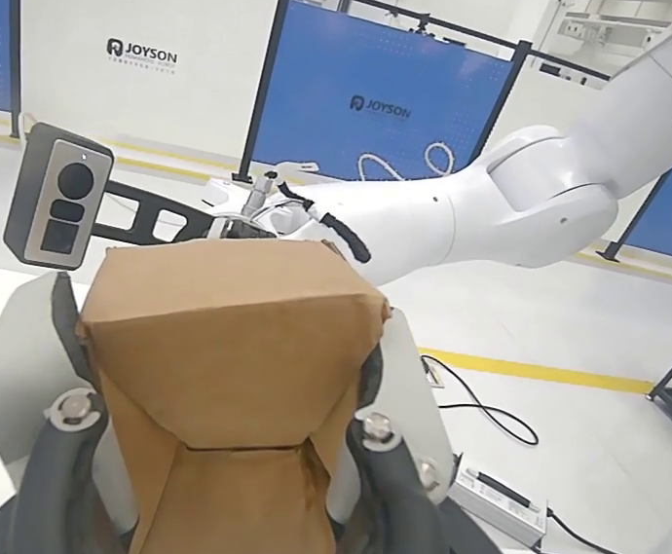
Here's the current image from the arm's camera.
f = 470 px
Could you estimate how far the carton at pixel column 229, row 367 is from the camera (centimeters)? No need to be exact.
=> Approximately 12 centimeters
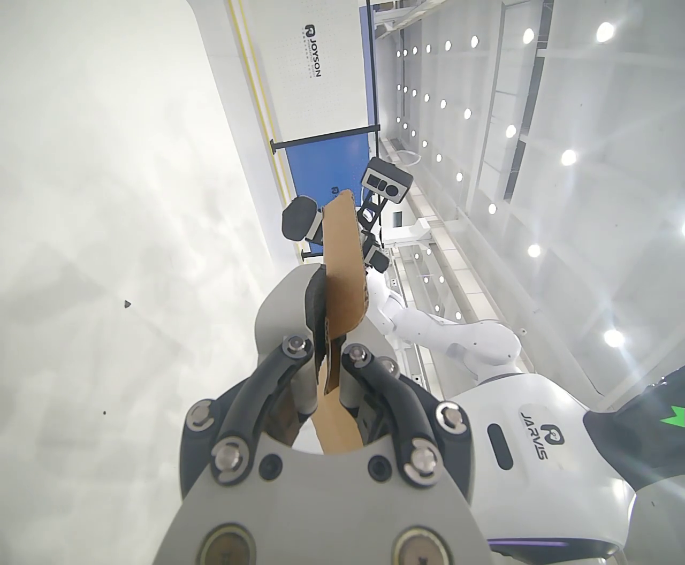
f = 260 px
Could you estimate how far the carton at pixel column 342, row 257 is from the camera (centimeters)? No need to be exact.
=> Approximately 12 centimeters
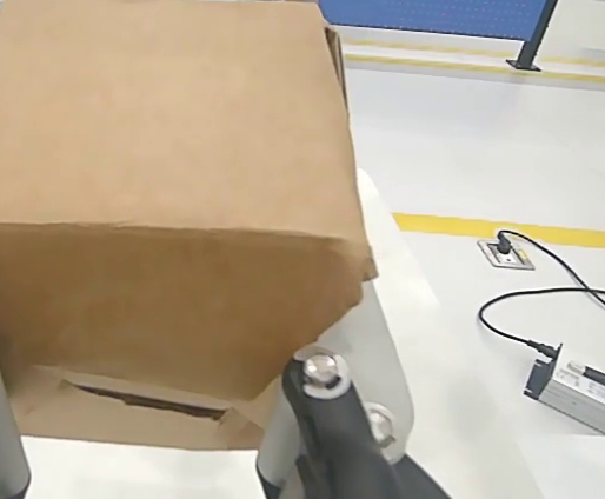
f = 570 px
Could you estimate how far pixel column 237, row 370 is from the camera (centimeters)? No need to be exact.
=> Approximately 11 centimeters
